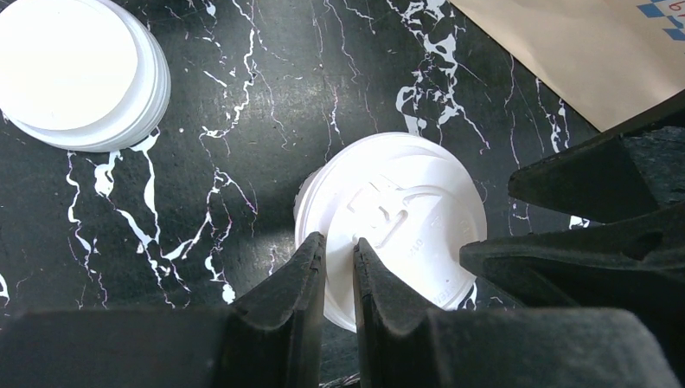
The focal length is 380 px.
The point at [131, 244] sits 9.7 in from the camera.
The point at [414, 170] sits 6.1 in from the camera.
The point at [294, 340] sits 2.3 in from the camera.
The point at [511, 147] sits 12.4 in from the camera.
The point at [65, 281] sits 9.4 in from the camera.
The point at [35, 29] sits 7.6 in from the camera.
